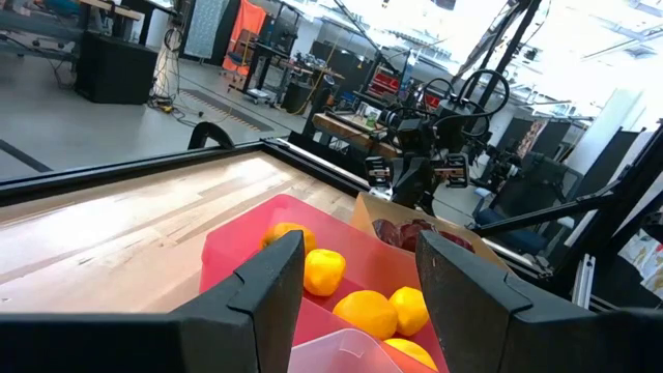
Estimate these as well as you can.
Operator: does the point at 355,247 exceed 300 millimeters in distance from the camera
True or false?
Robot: true
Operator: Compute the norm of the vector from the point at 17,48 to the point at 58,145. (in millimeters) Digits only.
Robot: 1440
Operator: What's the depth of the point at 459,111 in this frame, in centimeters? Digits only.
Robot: 60.0
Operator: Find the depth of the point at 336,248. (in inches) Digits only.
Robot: 17.7
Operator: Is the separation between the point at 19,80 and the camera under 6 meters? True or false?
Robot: true
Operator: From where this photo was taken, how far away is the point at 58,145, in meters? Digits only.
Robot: 2.201
